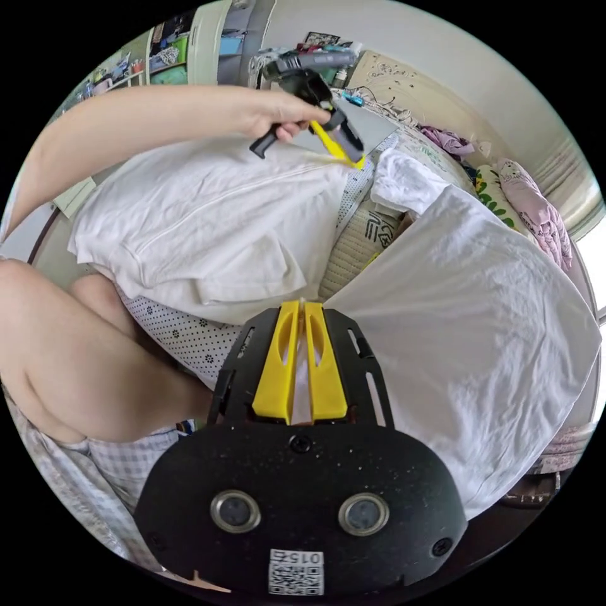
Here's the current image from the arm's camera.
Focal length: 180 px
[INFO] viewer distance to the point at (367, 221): 27cm
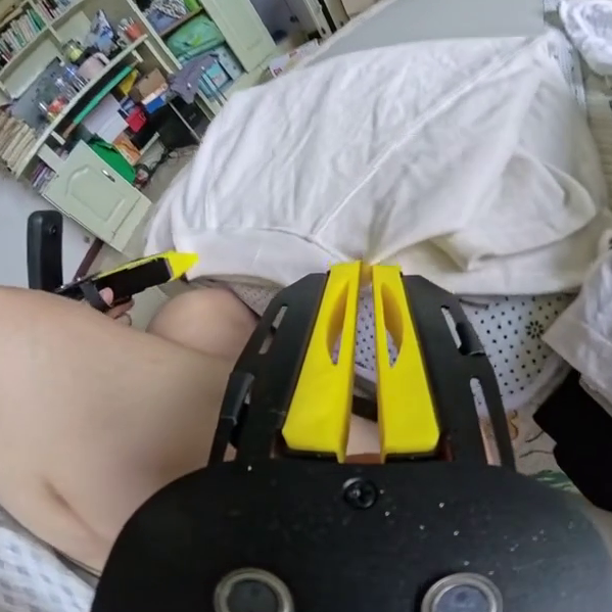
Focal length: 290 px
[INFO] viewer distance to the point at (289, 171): 25cm
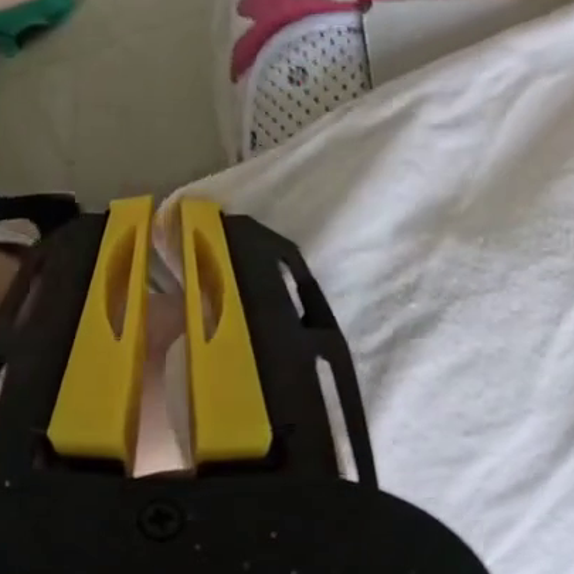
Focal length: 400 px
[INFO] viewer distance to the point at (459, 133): 16cm
